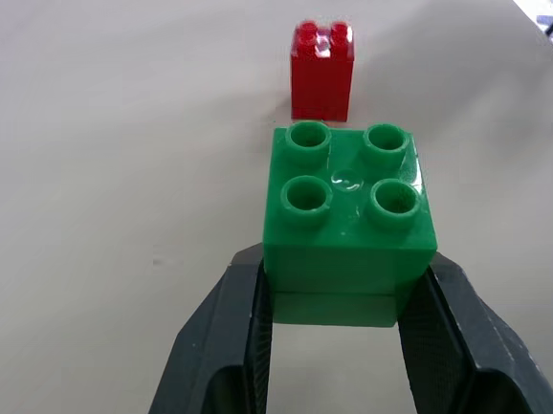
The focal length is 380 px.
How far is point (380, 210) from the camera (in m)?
0.07
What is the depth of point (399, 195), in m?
0.08
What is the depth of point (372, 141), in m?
0.09
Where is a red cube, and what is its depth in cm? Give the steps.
Location: (321, 50)
Edge pixels: (291, 70), (351, 72)
Span in pixels = √((351 − 291)² + (72 − 70)²) = 60 px
Actual span ≈ 3.3 cm
Distance from the camera = focal length × actual span / span in pixels = 380 × 3.3 / 60 = 20.9 cm
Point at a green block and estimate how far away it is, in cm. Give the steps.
Location: (349, 236)
Edge pixels: (265, 221), (432, 227)
Span in pixels = √((432 − 265)² + (227 − 221)²) = 167 px
Actual span ≈ 3.3 cm
Distance from the camera = focal length × actual span / span in pixels = 380 × 3.3 / 167 = 7.5 cm
